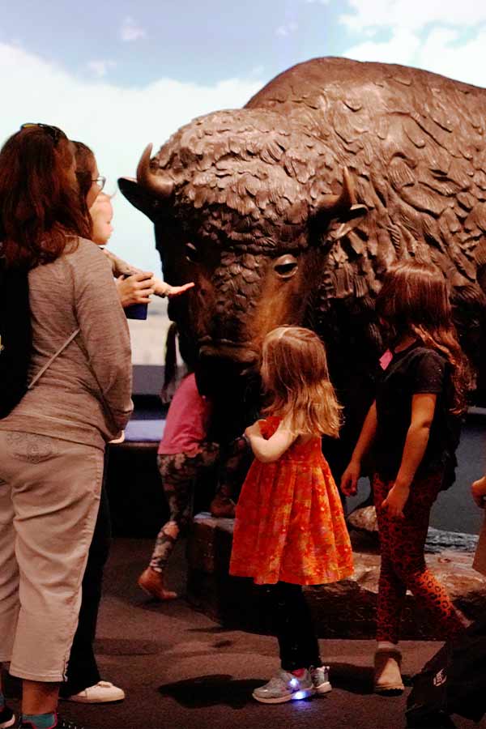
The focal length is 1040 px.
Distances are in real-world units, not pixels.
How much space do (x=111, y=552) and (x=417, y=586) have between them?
256 cm

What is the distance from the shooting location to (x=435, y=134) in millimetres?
4516

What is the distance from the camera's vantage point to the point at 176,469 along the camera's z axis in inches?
177

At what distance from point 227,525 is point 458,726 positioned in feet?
4.97

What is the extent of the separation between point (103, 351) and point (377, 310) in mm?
1029

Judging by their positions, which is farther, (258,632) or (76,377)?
(258,632)

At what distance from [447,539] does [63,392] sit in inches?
101

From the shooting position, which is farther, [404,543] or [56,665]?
[404,543]

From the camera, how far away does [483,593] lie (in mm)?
3932

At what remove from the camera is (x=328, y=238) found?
4.29 meters

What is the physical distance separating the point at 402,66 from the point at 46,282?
2.69 meters

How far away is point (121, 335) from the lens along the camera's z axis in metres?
2.66

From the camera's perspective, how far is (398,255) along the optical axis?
14.2 feet

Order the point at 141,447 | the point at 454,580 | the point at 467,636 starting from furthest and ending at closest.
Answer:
1. the point at 141,447
2. the point at 454,580
3. the point at 467,636

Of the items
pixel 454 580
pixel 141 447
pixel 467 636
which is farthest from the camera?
pixel 141 447

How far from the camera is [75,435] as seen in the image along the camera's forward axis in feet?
8.73

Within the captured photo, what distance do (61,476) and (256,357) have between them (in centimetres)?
145

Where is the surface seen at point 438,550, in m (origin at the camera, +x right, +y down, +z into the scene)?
(0.84, 0.80, 4.47)

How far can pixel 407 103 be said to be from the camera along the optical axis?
4543mm

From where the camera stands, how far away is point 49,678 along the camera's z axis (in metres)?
2.61

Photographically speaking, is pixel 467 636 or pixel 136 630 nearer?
pixel 467 636

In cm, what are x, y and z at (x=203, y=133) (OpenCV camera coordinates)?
(-16, -95, 425)

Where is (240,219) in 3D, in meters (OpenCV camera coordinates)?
(-0.01, -0.57, 4.03)
